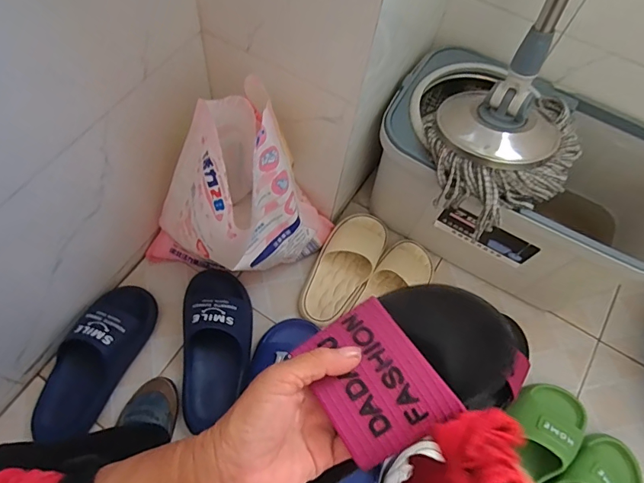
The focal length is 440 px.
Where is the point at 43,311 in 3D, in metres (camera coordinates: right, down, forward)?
(-0.429, 0.108, 0.635)

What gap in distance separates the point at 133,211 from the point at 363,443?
22.39 inches

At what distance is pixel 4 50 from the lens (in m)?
0.404

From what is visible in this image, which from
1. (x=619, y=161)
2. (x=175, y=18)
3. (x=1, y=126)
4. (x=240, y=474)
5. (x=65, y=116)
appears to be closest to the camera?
(x=240, y=474)

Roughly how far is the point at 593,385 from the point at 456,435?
2.196 ft

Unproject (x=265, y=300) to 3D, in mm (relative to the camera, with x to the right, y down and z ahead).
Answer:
(-110, 113, 827)

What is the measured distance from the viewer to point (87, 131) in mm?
535

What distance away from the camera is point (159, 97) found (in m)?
0.627

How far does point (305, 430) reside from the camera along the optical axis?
0.290 metres

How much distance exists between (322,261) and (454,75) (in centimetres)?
37.9

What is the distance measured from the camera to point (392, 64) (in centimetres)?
66.8

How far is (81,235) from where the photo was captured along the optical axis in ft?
2.042

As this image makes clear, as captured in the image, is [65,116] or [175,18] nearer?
[65,116]

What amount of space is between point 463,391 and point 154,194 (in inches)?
23.59

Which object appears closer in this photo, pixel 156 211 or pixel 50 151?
pixel 50 151

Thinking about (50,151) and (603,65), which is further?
(603,65)

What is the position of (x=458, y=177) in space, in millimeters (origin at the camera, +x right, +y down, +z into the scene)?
(183, -86, 625)

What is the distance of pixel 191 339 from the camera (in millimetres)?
704

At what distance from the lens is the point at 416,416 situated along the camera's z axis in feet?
0.920

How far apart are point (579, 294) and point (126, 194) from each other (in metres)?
0.821

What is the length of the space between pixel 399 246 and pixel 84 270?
56.2 cm

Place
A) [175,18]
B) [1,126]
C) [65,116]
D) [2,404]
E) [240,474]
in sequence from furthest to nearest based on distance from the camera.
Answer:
[2,404] > [175,18] > [65,116] > [1,126] > [240,474]

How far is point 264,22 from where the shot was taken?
2.000ft
